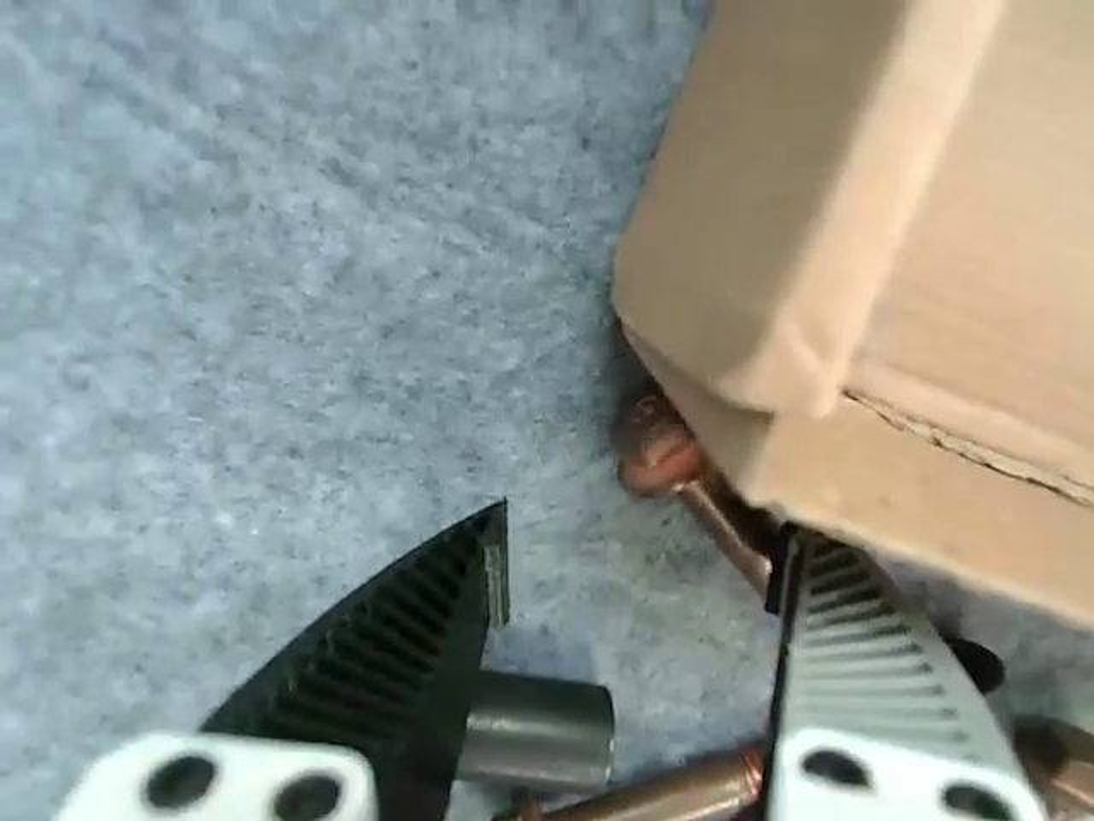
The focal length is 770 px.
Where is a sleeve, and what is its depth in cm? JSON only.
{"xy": [539, 734], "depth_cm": 12.7}
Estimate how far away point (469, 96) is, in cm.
11.3
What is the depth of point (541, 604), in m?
0.136
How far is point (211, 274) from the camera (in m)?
0.116
